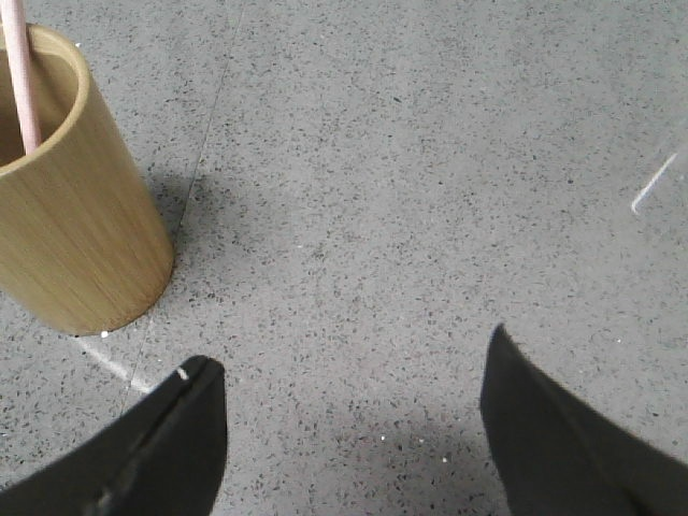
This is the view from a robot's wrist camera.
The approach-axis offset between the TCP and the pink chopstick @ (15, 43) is 11.5 cm.
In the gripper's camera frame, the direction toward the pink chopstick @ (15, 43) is up.
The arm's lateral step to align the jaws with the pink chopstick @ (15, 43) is 12.6 cm left.
